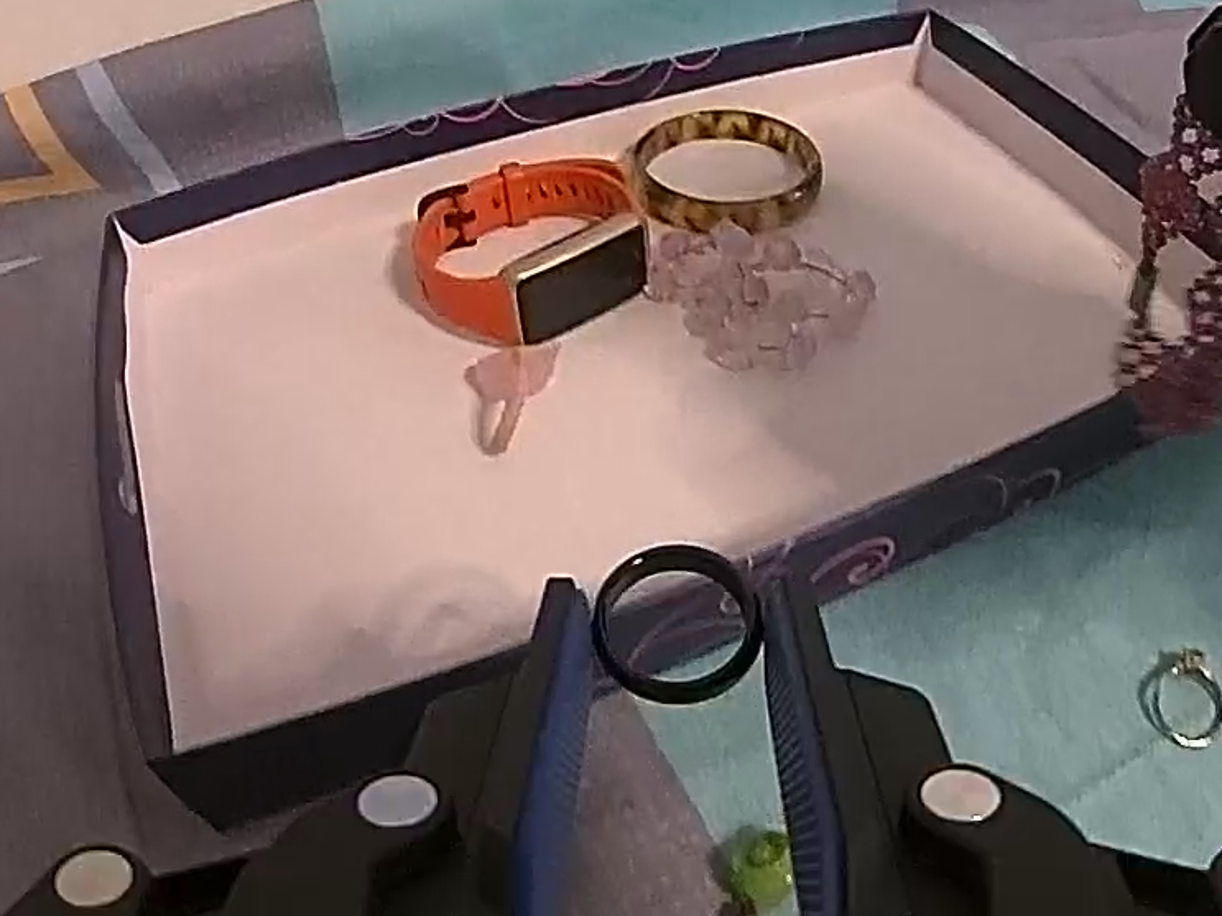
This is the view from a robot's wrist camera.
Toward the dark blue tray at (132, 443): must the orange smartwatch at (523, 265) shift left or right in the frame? left
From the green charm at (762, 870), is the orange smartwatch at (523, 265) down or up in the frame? up
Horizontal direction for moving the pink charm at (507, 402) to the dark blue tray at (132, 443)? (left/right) left
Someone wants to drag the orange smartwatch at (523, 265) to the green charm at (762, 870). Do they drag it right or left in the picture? right
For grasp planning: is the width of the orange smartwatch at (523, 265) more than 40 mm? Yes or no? yes
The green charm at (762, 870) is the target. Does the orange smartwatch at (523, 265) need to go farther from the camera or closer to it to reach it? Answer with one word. closer
